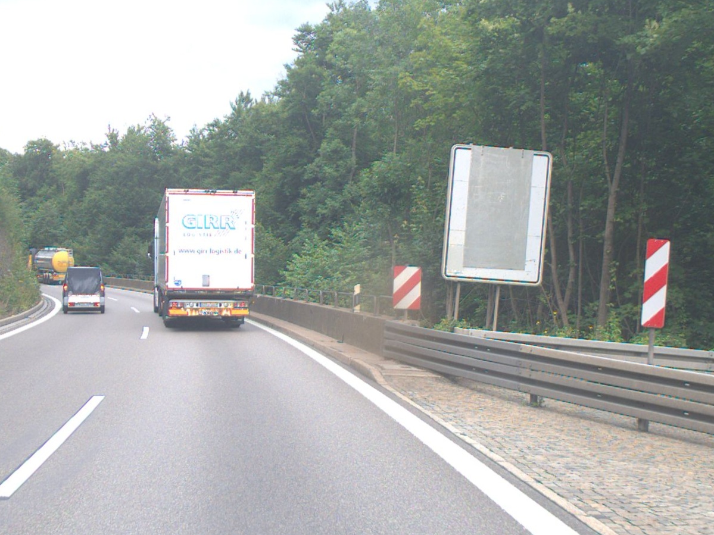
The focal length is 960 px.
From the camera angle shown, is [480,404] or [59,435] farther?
[480,404]

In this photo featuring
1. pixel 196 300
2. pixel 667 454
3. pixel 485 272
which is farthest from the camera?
pixel 196 300

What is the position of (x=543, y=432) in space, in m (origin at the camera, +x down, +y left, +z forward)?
(1.74, -2.05, 10.78)

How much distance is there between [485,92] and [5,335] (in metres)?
14.4

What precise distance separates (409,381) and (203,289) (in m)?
12.6

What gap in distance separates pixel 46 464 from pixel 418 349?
909 centimetres

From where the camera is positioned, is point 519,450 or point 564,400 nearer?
point 519,450

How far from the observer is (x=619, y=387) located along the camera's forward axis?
39.2 feet

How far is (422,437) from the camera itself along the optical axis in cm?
976

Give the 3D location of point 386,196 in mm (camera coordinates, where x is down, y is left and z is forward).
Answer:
(-2440, -1061, 35063)

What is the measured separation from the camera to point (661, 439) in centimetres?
1128

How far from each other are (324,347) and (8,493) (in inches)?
572

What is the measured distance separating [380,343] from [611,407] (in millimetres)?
7283

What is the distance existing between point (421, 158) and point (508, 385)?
86.4 feet

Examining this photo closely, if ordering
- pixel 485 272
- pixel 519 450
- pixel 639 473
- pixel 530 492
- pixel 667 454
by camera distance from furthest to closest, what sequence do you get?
pixel 485 272, pixel 667 454, pixel 519 450, pixel 639 473, pixel 530 492

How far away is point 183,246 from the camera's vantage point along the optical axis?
26431 mm

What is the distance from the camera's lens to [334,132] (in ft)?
222

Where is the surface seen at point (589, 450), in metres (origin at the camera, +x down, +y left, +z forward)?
(1.73, -2.30, 9.71)

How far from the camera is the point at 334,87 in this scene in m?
62.5

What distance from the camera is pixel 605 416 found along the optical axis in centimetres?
1300

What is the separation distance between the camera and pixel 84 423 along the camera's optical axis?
1025cm

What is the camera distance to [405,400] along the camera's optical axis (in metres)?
12.7

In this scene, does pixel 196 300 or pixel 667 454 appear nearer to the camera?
pixel 667 454
